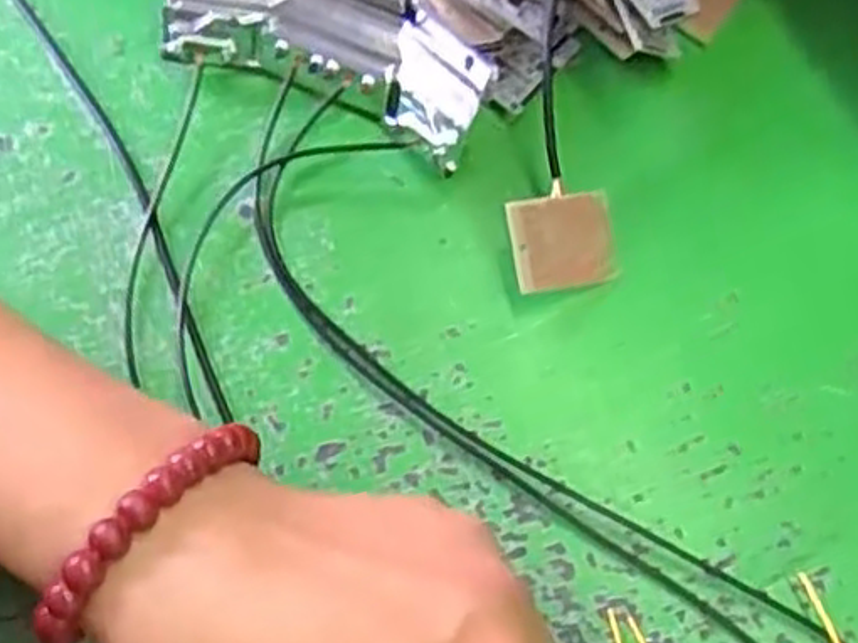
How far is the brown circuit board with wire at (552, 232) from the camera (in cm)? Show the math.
Endpoints: (557, 182), (557, 291)
Physical size: about 3.1 cm
Size in the image = 291 - 182 = 109 px
Focal length: about 1060 px
Distance from the camera = focal length * physical size / size in the image = 1060 * 3.1 / 109 = 30.1 cm
